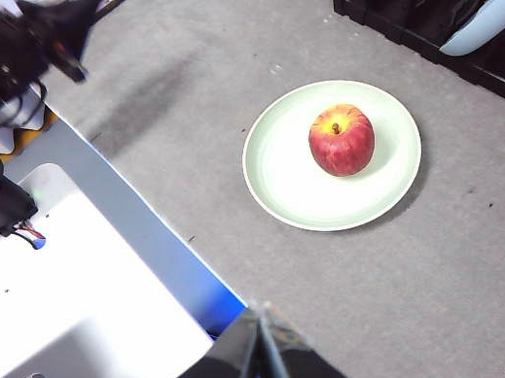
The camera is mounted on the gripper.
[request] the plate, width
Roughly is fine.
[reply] 201 mm
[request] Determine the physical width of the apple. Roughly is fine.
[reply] 73 mm
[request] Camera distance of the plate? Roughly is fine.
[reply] 509 mm
